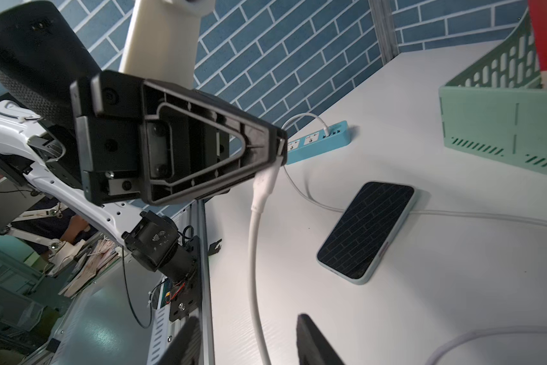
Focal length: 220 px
1. What is the true length of the phone, not its size in pixels (centimeters)? Roughly is fine. Tell me briefly.
Looks like 15 cm.
2. What's the straight distance from the blue power strip at x=315, y=143 over to the phone at x=352, y=251 (centimeters)? Roughly is fine. Answer in a sentence.
They're about 27 cm apart.
3. In this image, is the phone narrower than 10 cm?
yes
